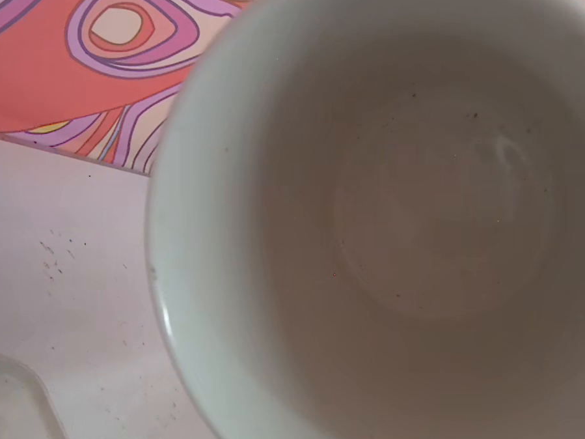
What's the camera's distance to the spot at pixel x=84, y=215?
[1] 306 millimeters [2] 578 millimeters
[2] 578 millimeters
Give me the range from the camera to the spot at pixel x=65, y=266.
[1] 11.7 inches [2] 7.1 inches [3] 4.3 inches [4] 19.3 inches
[4] 19.3 inches
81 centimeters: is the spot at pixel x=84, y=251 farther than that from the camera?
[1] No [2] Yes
[1] No
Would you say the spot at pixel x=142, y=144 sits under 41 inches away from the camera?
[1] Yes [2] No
[1] Yes
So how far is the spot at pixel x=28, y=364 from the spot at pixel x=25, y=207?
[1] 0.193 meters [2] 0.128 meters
[1] 0.193 meters
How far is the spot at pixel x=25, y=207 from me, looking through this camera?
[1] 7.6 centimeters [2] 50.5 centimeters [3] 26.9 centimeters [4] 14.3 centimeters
[2] 50.5 centimeters
